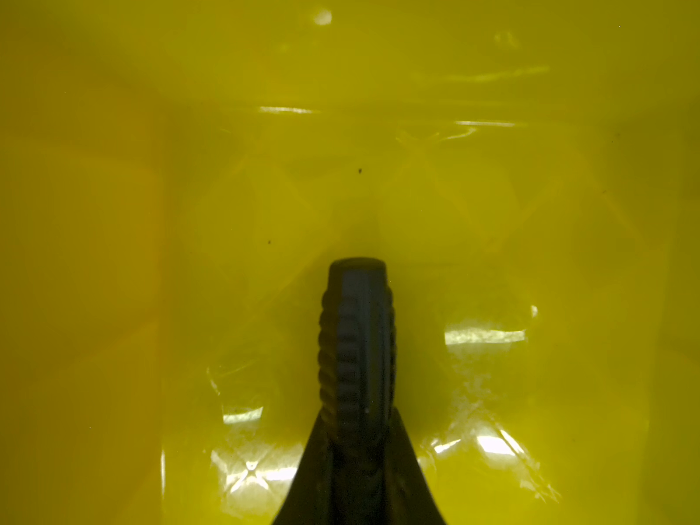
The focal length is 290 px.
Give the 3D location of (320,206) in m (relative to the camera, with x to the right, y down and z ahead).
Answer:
(-0.009, -0.016, 0.088)

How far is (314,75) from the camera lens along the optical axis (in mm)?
69

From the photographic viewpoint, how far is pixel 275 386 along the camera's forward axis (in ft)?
0.318

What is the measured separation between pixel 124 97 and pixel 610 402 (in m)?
0.162

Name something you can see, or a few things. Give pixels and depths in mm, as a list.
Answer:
- screwdriver [357, 344]: 68 mm

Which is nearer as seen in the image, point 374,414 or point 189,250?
point 374,414

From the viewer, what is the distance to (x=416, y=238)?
89 mm

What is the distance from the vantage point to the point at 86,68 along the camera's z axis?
0.210ft

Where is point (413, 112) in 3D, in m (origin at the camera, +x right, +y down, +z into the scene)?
(0.018, -0.040, 0.082)

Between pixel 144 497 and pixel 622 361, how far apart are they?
6.10 inches

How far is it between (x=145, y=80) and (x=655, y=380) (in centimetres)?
16.5

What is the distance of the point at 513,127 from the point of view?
83mm

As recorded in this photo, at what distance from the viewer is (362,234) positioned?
8.9cm

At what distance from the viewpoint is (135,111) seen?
7.8cm

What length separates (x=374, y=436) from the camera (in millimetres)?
70

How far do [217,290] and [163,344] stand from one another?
0.024 m

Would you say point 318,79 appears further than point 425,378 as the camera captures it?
No
